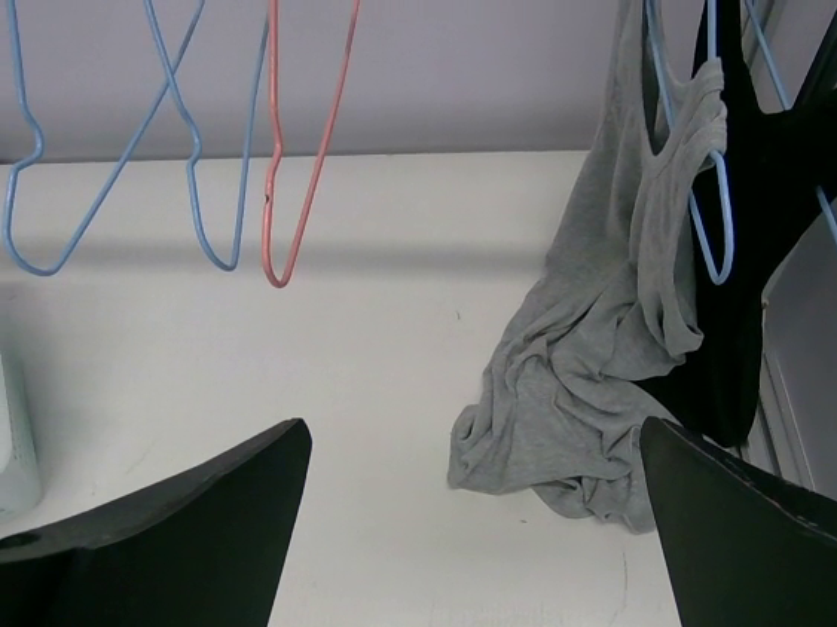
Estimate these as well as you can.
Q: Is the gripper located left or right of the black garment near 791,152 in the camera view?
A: left
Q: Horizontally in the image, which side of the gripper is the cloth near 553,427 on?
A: right
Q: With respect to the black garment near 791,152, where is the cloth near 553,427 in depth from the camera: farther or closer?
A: farther
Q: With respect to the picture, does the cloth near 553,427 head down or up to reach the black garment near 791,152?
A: up
